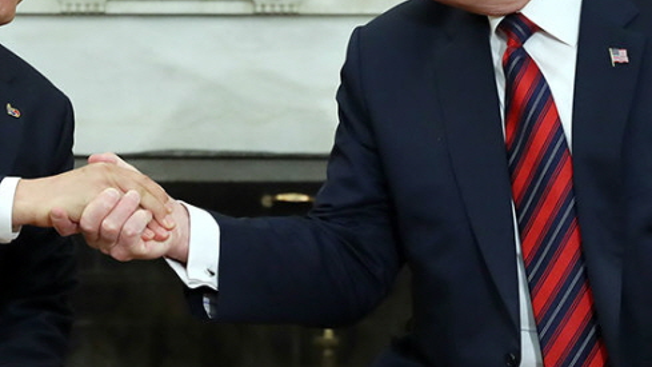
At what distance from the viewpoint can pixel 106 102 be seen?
12.7ft

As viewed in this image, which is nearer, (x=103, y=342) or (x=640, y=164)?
(x=640, y=164)

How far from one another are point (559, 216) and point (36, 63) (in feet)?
7.88

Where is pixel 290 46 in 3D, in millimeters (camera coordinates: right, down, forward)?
(-107, -406, 3934)

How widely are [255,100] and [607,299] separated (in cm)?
228

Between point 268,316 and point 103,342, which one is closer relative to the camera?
point 268,316

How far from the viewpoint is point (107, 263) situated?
12.2 ft

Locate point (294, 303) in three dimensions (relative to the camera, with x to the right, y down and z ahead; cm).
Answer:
(-4, 16, 184)

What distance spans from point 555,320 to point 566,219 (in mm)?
133

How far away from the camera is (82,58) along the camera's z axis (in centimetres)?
386

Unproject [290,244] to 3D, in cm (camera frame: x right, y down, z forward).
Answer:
(-5, 9, 186)

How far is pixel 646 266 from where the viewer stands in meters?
1.77

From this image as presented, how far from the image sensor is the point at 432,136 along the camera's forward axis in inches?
73.9

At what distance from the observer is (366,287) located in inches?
76.2

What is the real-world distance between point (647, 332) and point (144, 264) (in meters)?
2.11

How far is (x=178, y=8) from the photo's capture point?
152 inches

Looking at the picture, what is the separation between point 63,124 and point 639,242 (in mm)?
864

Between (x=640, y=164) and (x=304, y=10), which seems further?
(x=304, y=10)

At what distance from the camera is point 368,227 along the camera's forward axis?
1953 millimetres

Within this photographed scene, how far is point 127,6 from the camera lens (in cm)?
385

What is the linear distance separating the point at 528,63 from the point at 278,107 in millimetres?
2117
